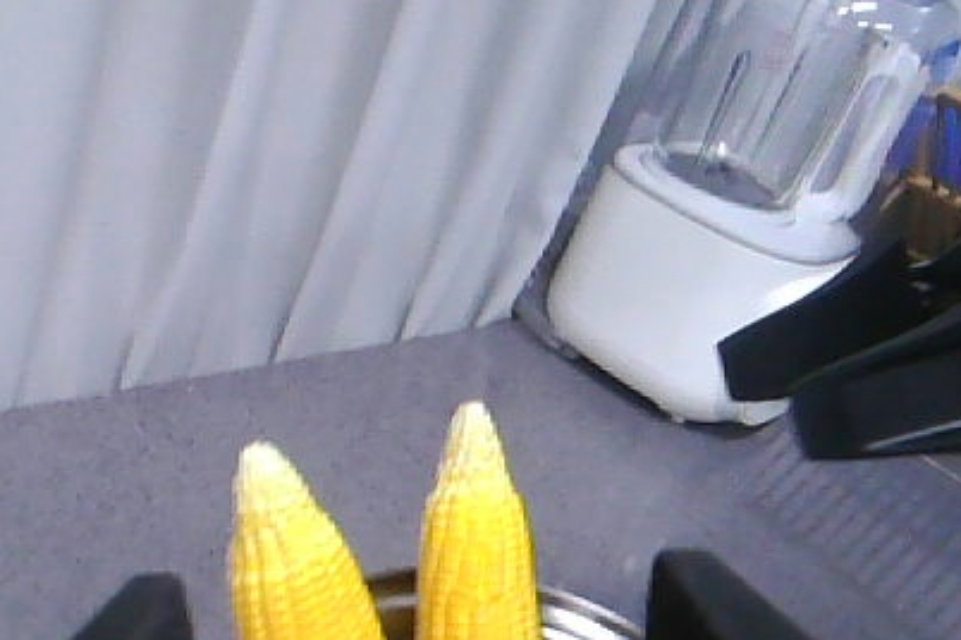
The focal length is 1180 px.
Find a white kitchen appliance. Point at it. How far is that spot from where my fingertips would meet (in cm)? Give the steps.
Where the fingertips would meet: at (415, 637), depth: about 12.0 cm
White kitchen appliance: at (804, 48), depth: about 90.1 cm
Forward = object depth - fingertip depth = 90.1 - 12.0 = 78.1 cm
Right of the fingertips: about 29.6 cm
Down from the fingertips: about -25.2 cm
Total distance = sqrt(forward^2 + right^2 + down^2) = sqrt(78.1^2 + 29.6^2 + (-25.2)^2) = 87.2 cm
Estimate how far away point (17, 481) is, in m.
0.650
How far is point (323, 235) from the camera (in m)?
0.809
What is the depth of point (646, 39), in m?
0.924
